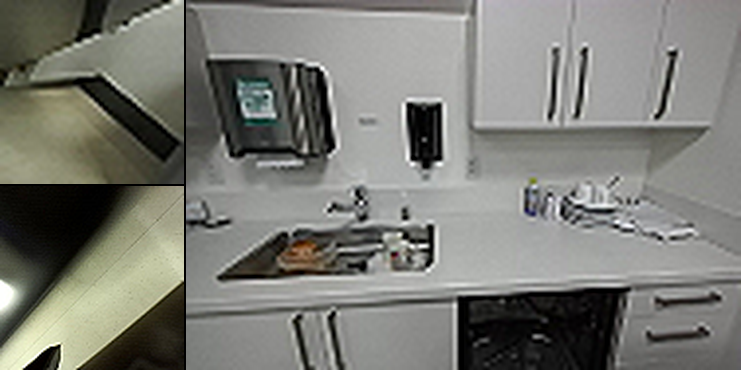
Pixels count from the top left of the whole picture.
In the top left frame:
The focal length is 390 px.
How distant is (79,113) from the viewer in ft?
6.21

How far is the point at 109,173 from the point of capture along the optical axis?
5.169 feet

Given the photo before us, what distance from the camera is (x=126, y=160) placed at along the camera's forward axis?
1728 millimetres

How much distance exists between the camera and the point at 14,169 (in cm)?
124.3

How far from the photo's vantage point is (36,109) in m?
1.67

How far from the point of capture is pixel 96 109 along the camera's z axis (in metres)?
2.02

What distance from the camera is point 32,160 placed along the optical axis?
4.410 ft
